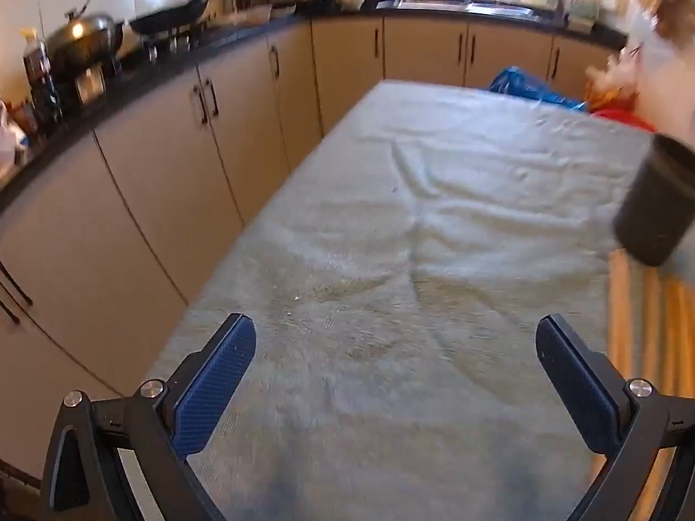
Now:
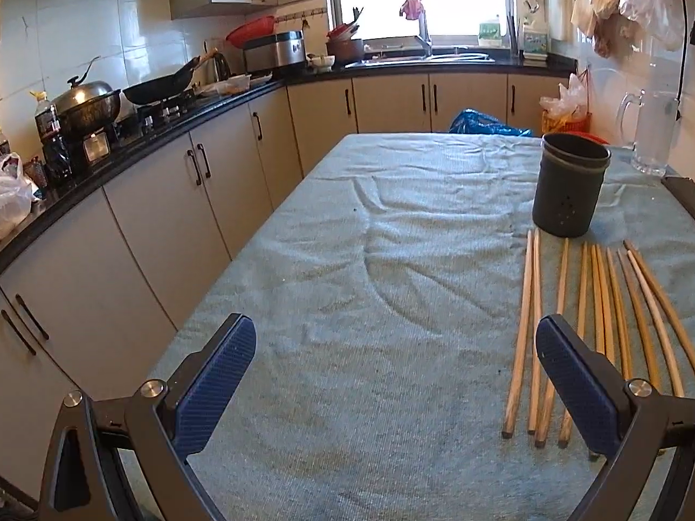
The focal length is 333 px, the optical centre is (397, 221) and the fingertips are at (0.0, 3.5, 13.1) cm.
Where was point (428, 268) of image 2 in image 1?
[498, 298]
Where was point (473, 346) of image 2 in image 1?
[557, 426]
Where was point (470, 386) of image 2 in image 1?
[548, 482]
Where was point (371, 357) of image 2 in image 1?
[424, 441]
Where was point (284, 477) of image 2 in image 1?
out of view
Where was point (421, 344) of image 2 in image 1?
[493, 422]
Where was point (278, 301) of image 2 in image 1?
[289, 334]
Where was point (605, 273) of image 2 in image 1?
[687, 321]
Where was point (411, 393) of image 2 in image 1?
[475, 494]
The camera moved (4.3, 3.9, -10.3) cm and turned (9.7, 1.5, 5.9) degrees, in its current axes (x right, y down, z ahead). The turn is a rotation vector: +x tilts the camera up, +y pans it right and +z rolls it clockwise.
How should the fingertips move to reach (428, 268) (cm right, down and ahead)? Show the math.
Same point in image 1: (498, 298)
Lens distortion: small
Corrected for the turn = (498, 298) rotated by (-9.7, -1.5, -5.9) degrees = (504, 348)
Parallax in y = 348 − 268 = 80 px
Pixels from centre = 348 − 221 = 127 px
Depth = (focal length × move down − pixels from centre × move ahead) / parallax = (333 × 3.9 − 127 × (-10.3)) / 80 = (1298.7 − (-1308.1)) / 80 = 2606.8 / 80 = 32.6 cm
Right of the camera = (x − centre x) × depth / focal length = (428 − 397) × 32.6 / 333 = 3.0 cm
Down from the camera = (y − centre y) × depth / focal length = (268 − 221) × 32.6 / 333 = 4.6 cm
Offset = (right, down, depth) − fingertips = (3.0, 4.6, 32.6) − (0.0, 3.5, 13.1) = (3.0, 1.1, 19.5) cm
If I closed now, would that point be between the fingertips? no
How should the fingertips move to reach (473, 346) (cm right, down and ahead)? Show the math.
Same point in image 1: (557, 426)
Lens distortion: too large to triangulate
Estimated depth ≈ 23.4 cm
Right of the camera ≈ 5.8 cm
Down from the camera ≈ 9.5 cm
Offset = (right, down, depth) − fingertips = (5.8, 9.5, 23.4) − (0.0, 3.5, 13.1) = (5.8, 6.0, 10.3) cm
If I closed now, would that point be between the fingertips? no
